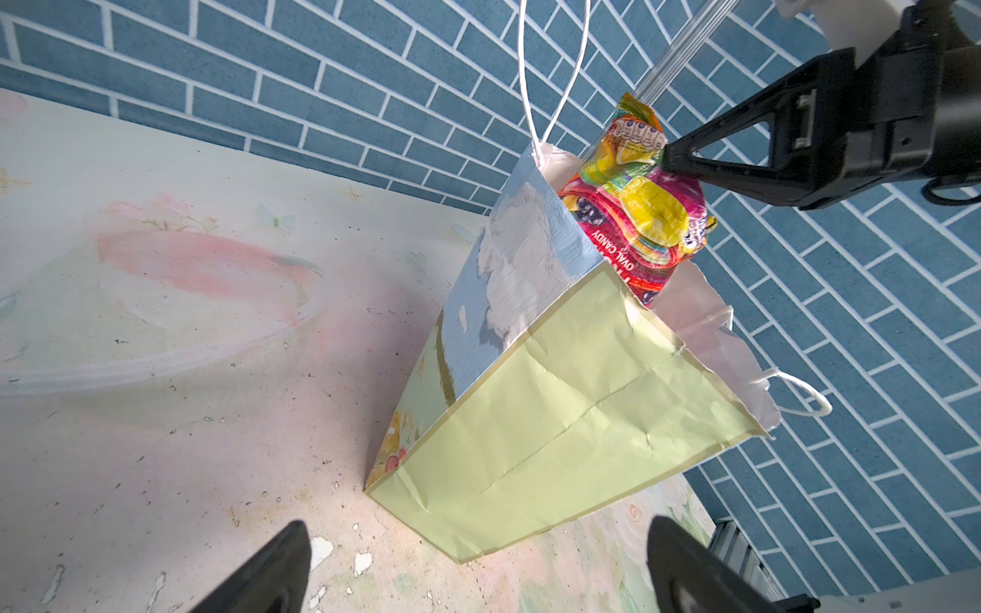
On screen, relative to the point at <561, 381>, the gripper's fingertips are lower.
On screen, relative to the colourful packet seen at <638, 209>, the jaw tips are lower.
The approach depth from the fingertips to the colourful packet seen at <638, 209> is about 17 cm.
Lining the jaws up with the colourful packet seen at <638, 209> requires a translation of 10 cm right and 5 cm up.
